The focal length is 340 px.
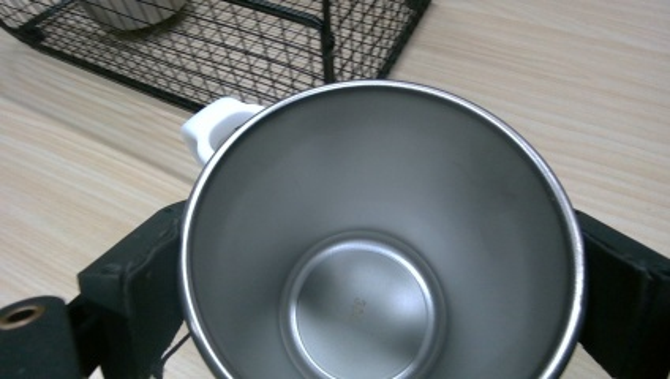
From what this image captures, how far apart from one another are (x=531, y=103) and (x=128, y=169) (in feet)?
0.921

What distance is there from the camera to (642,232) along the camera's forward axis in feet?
0.622

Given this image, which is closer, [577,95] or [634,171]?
[634,171]

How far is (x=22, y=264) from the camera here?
195mm

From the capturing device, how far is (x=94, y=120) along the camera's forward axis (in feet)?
0.827

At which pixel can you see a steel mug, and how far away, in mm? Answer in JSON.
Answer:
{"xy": [372, 237], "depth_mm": 102}

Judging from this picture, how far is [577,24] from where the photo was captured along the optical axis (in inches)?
11.23

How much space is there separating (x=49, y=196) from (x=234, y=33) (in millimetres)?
184

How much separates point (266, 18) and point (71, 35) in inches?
6.83

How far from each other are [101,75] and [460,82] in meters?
0.281

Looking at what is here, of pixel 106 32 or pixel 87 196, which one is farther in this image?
pixel 106 32

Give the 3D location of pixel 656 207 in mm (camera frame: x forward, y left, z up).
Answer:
(197, -186, -11)

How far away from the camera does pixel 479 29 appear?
28.7 cm

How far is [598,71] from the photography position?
0.255 metres

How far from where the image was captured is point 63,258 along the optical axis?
19.6 cm

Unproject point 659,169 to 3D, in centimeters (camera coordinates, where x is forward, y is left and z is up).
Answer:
(21.0, -20.0, 1.2)

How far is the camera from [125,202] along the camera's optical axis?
0.214 meters
